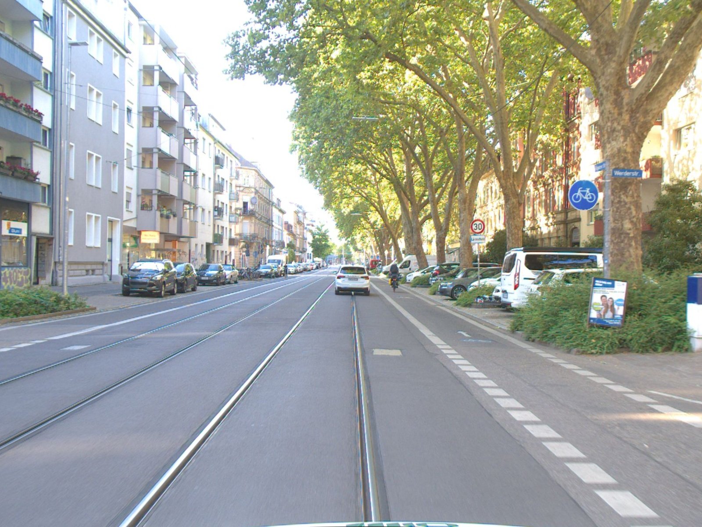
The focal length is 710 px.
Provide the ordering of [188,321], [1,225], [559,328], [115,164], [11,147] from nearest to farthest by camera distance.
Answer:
[559,328] < [188,321] < [1,225] < [11,147] < [115,164]

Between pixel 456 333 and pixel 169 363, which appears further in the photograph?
pixel 456 333

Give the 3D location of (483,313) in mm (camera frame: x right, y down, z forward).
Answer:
(4330, 1550, 23017)

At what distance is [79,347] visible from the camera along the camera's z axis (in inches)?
497

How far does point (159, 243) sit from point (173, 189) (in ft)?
15.1

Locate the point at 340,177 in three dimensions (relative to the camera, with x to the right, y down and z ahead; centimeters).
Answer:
(-109, -868, 7490)

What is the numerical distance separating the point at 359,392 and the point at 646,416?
126 inches

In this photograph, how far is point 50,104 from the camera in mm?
35515

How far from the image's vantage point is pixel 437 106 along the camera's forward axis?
4011 cm

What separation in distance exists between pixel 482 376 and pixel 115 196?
38966mm

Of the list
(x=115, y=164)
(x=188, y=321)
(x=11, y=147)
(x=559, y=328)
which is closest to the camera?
(x=559, y=328)

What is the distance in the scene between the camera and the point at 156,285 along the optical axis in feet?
107

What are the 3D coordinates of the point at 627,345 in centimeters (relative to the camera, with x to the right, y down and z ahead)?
(507, 144, 1291)

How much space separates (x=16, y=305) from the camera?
19.7 metres

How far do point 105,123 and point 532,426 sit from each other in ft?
134

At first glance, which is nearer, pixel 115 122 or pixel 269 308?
pixel 269 308

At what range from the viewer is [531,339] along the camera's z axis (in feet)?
50.8

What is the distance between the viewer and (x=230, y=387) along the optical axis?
876cm

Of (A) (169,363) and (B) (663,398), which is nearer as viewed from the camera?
(B) (663,398)

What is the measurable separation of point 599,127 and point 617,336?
571 centimetres

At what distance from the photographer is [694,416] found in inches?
295

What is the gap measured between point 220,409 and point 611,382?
17.9 feet

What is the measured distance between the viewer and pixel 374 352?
40.2 feet
